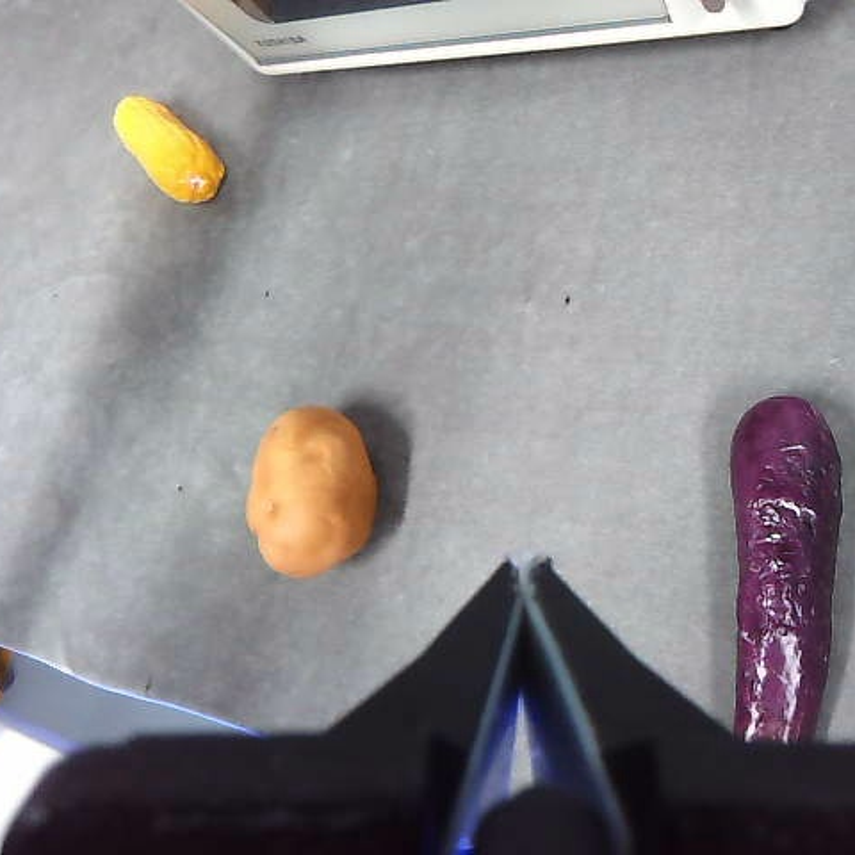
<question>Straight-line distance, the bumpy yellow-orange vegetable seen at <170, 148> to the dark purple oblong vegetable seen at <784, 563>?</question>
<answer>48.4 centimeters.</answer>
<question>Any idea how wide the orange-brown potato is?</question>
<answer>6.6 centimeters.</answer>
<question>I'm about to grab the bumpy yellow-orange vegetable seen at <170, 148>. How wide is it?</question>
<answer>4.3 centimeters.</answer>
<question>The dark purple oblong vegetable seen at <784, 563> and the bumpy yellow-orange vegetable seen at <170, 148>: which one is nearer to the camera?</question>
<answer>The dark purple oblong vegetable.</answer>
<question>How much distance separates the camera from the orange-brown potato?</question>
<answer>39.9 centimeters.</answer>
